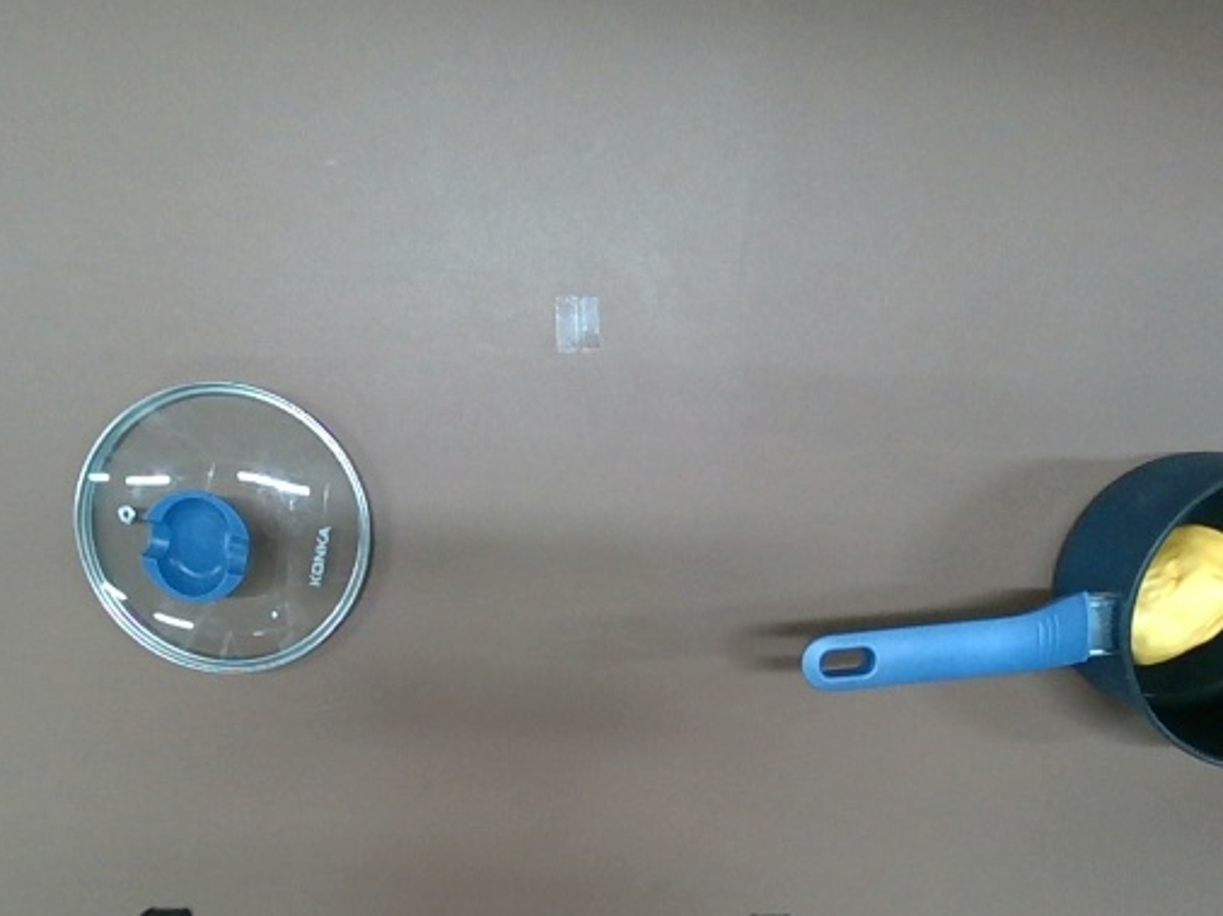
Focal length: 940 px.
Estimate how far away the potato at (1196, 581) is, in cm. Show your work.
Physical size ~ 8.0 cm
Opposite edges: (1159, 663), (1219, 533)
Size in pixels = sqrt((1219 - 1159)**2 + (663 - 533)**2) = 143 px
Distance = focal length * physical size / size in pixels = 940 * 8.0 / 143 = 52.6 cm
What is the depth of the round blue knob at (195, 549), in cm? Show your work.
Physical size ~ 5.8 cm
Opposite edges: (195, 491), (195, 600)
Size in pixels = 600 - 491 = 109 px
Distance = focal length * physical size / size in pixels = 940 * 5.8 / 109 = 50.0 cm
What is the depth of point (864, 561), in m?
0.555
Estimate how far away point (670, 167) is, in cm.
50.9
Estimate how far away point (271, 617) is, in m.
0.554
